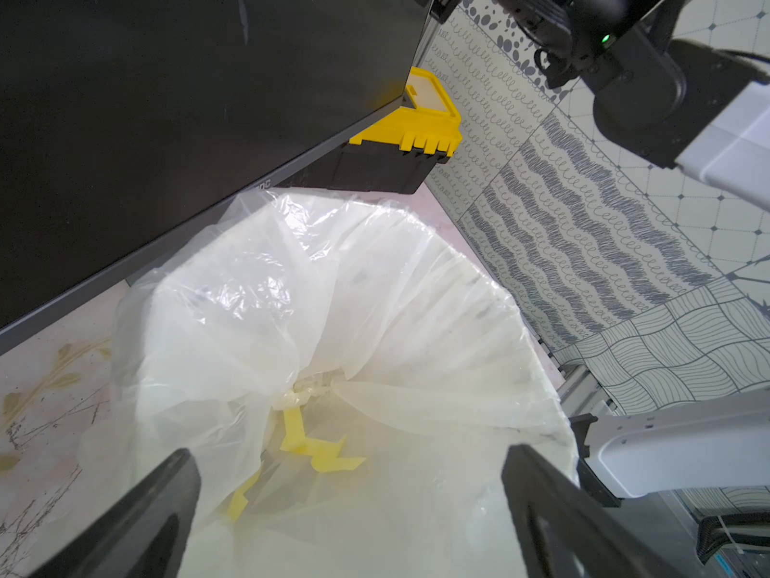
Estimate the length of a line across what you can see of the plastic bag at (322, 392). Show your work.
Actual size ≈ 23.1 cm
Edges: (113, 368), (566, 421)
Size in the image = sqrt((566 - 113)^2 + (421 - 368)^2) = 456 px
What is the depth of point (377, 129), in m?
0.540
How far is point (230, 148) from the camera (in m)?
0.247
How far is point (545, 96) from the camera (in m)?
0.621
